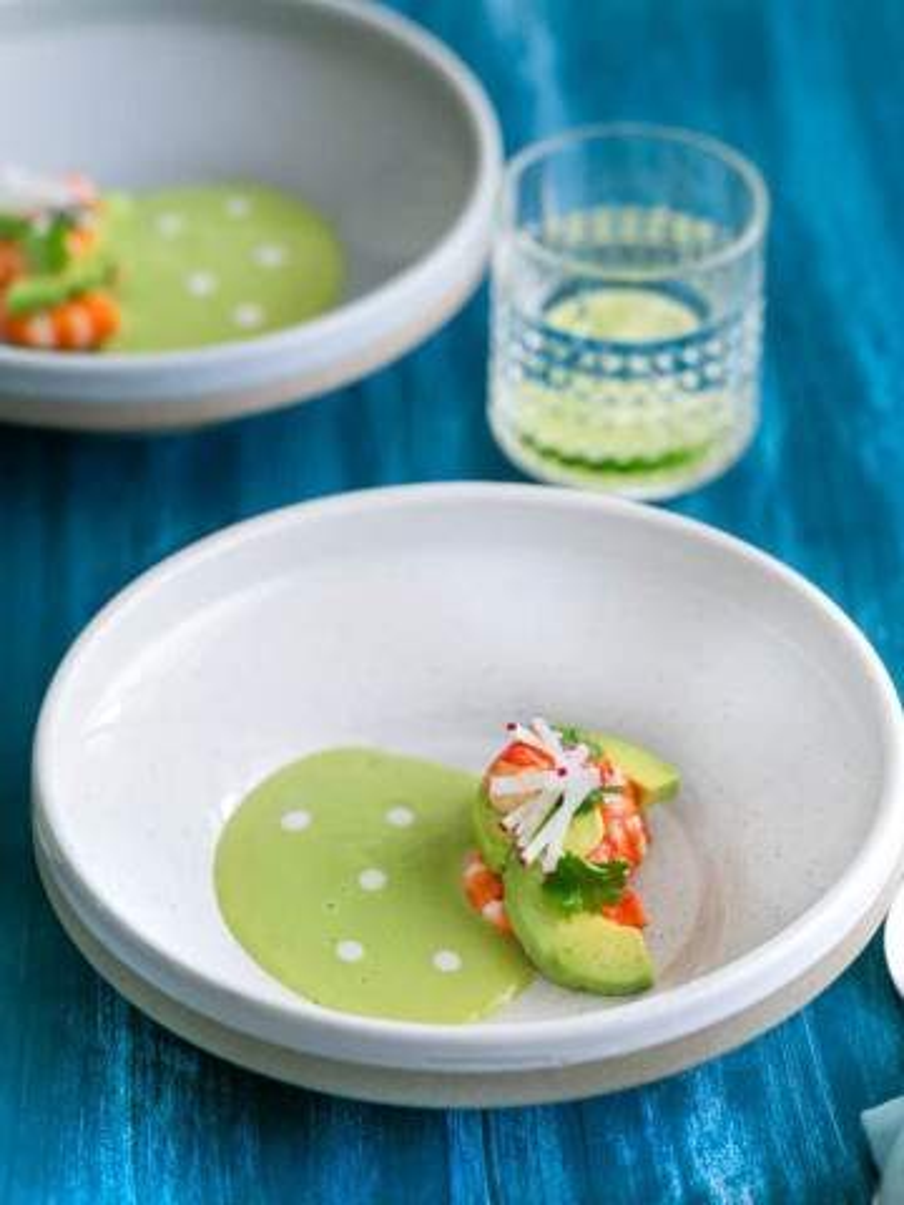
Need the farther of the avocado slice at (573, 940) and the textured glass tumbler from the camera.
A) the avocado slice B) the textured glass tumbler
B
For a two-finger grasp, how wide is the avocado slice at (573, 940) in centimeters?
2.0 cm
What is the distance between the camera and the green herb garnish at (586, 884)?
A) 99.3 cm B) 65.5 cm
A
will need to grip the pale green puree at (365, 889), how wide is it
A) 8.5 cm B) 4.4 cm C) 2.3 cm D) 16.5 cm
A
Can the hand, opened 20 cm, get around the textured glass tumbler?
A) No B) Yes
B
